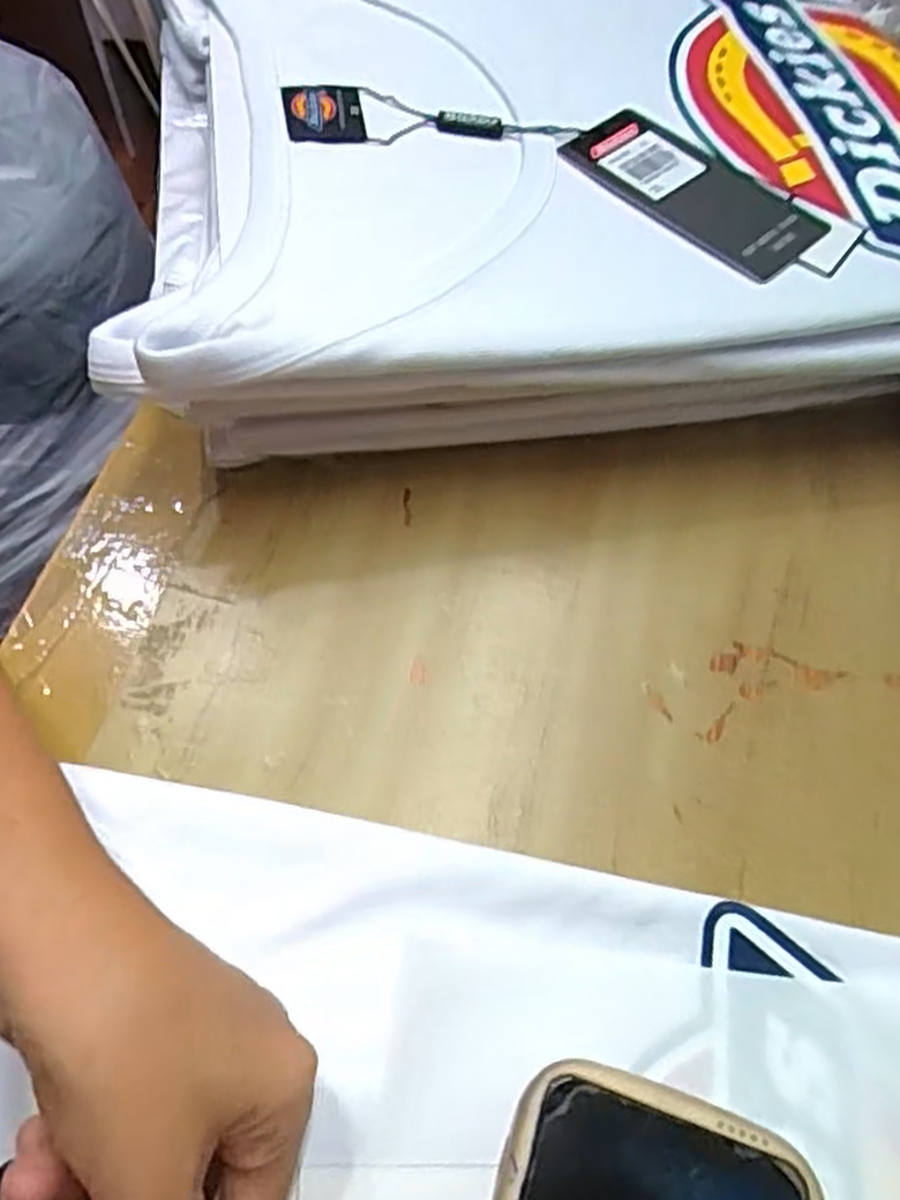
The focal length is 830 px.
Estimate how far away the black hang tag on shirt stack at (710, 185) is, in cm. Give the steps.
Opposite edges: (584, 130), (800, 259)
Real size ~ 10.4 cm
Size in pixels = sqrt((800 - 584)**2 + (259 - 130)**2) = 252 px
Depth = focal length * real size / size in pixels = 830 * 10.4 / 252 = 34.3 cm
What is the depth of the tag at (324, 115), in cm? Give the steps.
Opposite edges: (284, 114), (363, 114)
Real size ~ 3.3 cm
Size in pixels = 363 - 284 = 79 px
Depth = focal length * real size / size in pixels = 830 * 3.3 / 79 = 34.7 cm
